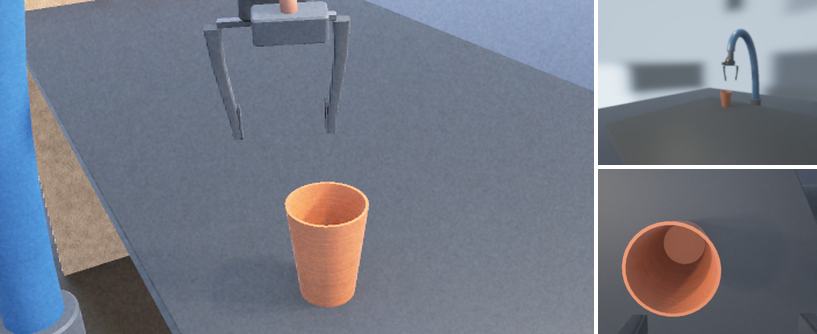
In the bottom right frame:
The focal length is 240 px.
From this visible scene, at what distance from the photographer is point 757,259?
0.325 meters

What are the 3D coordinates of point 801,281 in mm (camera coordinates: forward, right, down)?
(332, 130, 42)

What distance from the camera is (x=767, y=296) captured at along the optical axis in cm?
33.8

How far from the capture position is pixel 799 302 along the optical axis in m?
0.339

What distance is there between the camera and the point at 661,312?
0.220 meters

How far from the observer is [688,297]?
9.54 inches

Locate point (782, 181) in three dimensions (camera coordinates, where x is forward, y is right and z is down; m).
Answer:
(0.299, 0.095, -0.088)

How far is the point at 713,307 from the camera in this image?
0.343 metres

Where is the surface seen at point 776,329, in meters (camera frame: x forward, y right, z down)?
(0.350, 0.099, 0.111)

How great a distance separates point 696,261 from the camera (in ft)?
1.041

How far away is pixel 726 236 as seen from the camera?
0.317 meters

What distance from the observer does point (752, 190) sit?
0.992 ft
